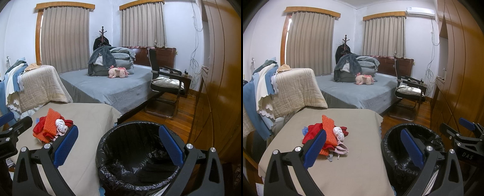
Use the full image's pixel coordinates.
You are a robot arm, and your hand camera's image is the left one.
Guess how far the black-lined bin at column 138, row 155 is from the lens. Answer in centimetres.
~43cm
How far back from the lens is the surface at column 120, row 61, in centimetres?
~156cm
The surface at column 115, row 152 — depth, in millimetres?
~395mm
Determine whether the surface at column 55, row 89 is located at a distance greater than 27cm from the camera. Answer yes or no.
Yes
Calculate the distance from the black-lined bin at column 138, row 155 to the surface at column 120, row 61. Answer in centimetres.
~145cm
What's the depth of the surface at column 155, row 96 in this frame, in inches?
~67in
